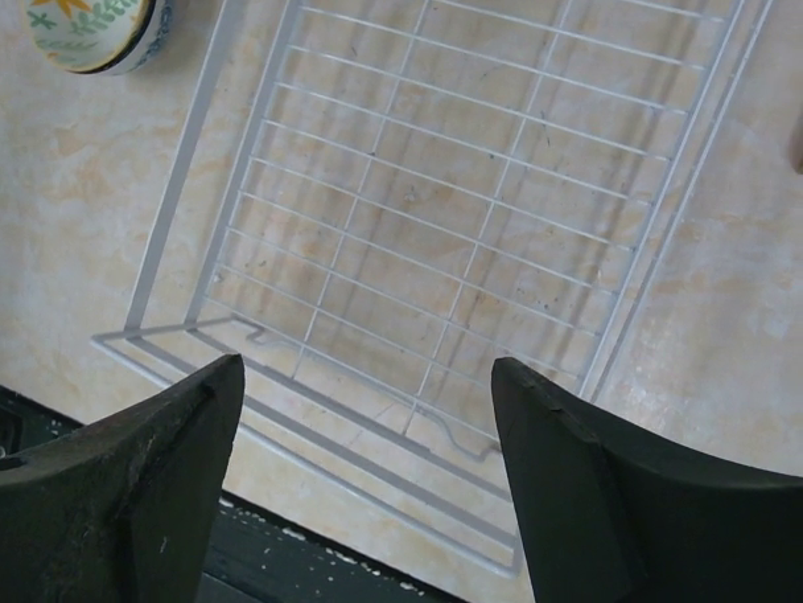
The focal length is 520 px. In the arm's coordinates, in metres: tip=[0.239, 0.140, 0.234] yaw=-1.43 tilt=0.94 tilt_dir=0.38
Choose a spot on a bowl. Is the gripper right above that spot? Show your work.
Bowl: at (97, 20)
Going straight down, the gripper lands at: (465, 330)
Gap right in the picture ≈ -0.306 m
Gap up in the picture ≈ 0.254 m
Picture right, in the arm's axes = (cos(yaw), sin(yaw)) = (cos(-1.43), sin(-1.43)) = (0.140, -0.990)
Picture up, in the arm's axes = (-sin(yaw), cos(yaw)) = (0.990, 0.140)
Move = gap right · picture right + gap up · picture up = -0.306 · (0.140, -0.990) + 0.254 · (0.990, 0.140) = (0.209, 0.338) m
New position = tip + move = (0.239, 0.140) + (0.209, 0.338) = (0.448, 0.478) m
Length of the move = √(0.209² + 0.338²) = 0.397 m
Lined up (within 0.02 m)? 0.397 ≥ 0.02, so no
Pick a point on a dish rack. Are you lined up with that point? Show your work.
Dish rack: at (469, 140)
Going straight down, the gripper lands at: (465, 330)
Gap right in the picture ≈ 0.003 m
Gap up in the picture ≈ 0.132 m
Picture right, in the arm's axes = (cos(yaw), sin(yaw)) = (cos(-1.43), sin(-1.43)) = (0.140, -0.990)
Picture up, in the arm's axes = (-sin(yaw), cos(yaw)) = (0.990, 0.140)
Move = gap right · picture right + gap up · picture up = 0.003 · (0.140, -0.990) + 0.132 · (0.990, 0.140) = (0.131, 0.016) m
New position = tip + move = (0.239, 0.140) + (0.131, 0.016) = (0.370, 0.156) m
Length of the move = √(0.131² + 0.016²) = 0.132 m
Lined up (within 0.02 m)? 0.132 ≥ 0.02, so no
